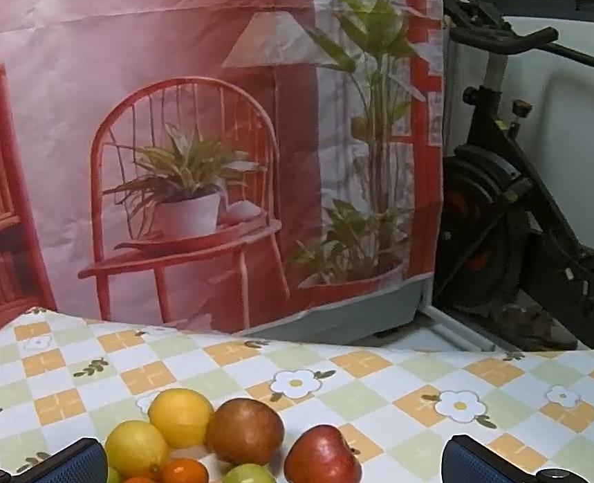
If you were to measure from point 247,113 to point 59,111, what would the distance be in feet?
1.27

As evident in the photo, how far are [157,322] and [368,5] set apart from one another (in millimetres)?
884

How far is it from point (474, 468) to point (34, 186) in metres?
0.95

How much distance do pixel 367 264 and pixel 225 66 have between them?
2.086ft

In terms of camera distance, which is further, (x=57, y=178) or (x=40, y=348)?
(x=57, y=178)

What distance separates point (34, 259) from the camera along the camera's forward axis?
0.91 metres

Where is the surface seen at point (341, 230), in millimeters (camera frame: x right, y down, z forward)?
(109, -27, 1286)

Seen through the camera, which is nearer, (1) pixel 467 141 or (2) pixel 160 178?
(2) pixel 160 178

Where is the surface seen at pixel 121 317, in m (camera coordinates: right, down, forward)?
(-0.375, 0.156, 1.052)

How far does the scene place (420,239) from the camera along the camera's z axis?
1.43 meters

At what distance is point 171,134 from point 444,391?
72.8 centimetres

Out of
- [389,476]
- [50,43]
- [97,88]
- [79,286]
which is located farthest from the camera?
[79,286]

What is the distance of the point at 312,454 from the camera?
37.7cm

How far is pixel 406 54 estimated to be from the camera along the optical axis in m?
1.23

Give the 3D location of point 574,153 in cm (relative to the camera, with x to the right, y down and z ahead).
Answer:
(82.8, -28.8, 137.9)

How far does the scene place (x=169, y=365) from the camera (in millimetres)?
600

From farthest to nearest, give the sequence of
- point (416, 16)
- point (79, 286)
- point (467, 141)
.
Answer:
point (467, 141) > point (416, 16) > point (79, 286)

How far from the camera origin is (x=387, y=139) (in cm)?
127.9

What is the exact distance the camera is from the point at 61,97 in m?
0.86

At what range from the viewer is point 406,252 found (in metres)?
1.42

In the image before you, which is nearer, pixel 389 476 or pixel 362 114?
pixel 389 476

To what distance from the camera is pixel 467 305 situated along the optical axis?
1.50 m

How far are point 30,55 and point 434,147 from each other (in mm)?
1010
